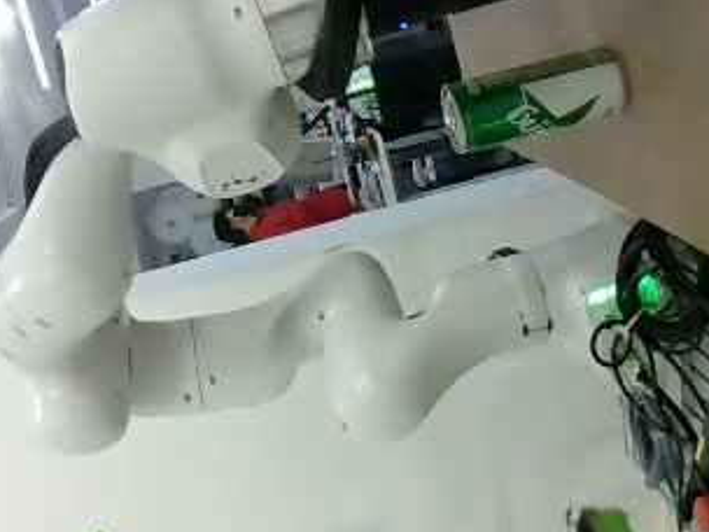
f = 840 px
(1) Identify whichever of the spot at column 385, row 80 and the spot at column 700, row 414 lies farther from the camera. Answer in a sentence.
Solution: The more distant is the spot at column 385, row 80.
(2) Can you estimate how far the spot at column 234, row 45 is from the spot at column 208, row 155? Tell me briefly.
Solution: About 69 mm apart.
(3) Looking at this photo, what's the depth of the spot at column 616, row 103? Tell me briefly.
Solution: 601 mm, roughly.
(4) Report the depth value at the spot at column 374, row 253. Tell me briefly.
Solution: About 1804 mm from the camera.
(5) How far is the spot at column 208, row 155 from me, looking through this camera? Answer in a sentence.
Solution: The camera is 480 mm from the spot at column 208, row 155.
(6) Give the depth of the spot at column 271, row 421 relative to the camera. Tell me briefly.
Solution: Depth: 1898 mm.
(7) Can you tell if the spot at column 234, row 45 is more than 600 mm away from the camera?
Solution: nope
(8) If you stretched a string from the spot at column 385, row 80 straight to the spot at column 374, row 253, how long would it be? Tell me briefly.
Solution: Roughly 1082 mm in a straight line.
